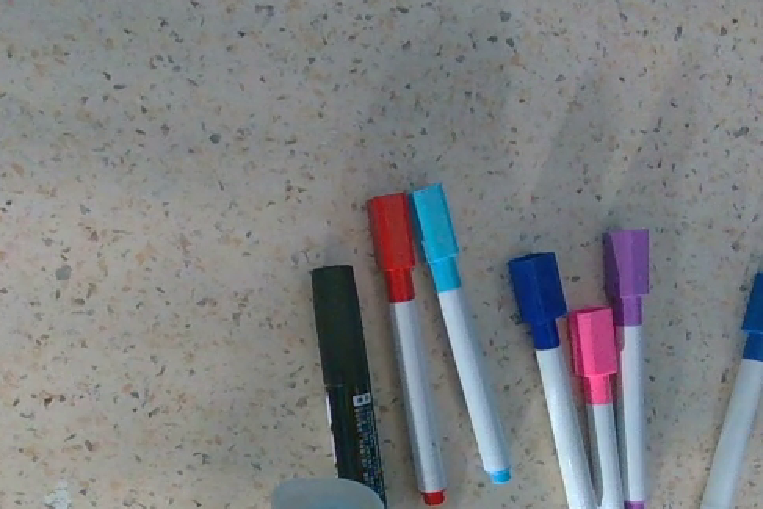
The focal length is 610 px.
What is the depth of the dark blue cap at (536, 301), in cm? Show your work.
True span ~ 1.6 cm
Endpoints: (517, 306), (563, 296)
Span in pixels = sqrt((563 - 517)**2 + (306 - 296)**2) = 47 px
Distance = focal length * true span / span in pixels = 610 * 1.6 / 47 = 20.8 cm
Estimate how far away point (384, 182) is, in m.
0.205
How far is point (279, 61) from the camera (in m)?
0.194
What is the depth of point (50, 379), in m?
0.187
